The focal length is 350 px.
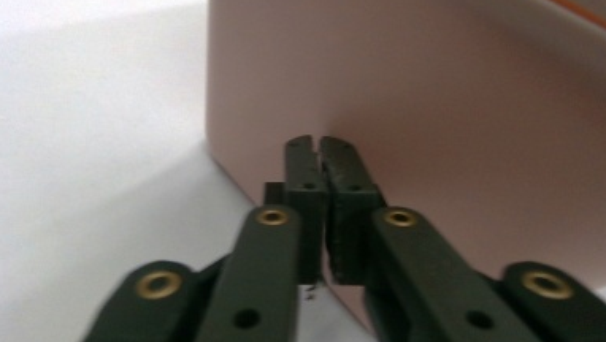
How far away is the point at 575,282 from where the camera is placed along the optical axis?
58mm

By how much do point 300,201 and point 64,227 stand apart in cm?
11.3

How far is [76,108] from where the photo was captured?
17.6cm

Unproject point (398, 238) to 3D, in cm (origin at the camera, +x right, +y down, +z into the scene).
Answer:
(1.9, 1.3, 6.8)

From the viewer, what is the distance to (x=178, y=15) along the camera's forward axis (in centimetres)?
25.7

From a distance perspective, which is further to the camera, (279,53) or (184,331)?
(279,53)

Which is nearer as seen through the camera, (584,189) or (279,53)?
(584,189)

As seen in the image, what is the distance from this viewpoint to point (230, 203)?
6.48 inches

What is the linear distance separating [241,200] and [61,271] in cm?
7.7

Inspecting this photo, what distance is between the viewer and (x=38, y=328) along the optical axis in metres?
0.115

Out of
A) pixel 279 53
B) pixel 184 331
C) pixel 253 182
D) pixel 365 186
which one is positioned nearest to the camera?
pixel 184 331

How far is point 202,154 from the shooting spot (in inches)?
7.02

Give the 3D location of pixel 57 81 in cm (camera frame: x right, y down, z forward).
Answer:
(-13.5, -4.9, 18.5)

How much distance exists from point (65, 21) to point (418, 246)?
0.260 m

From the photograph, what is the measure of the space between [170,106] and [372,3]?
0.470 feet

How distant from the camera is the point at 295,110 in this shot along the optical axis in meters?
0.109

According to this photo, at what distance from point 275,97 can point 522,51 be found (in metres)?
0.077

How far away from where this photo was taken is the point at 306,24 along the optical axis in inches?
3.94

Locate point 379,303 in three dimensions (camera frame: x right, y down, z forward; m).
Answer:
(0.017, 0.029, 0.076)

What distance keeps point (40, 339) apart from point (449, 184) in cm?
13.9

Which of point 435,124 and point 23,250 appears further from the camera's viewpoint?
point 23,250

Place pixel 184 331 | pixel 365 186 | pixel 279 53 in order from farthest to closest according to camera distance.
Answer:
pixel 279 53
pixel 365 186
pixel 184 331

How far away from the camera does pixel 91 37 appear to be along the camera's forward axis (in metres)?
0.216
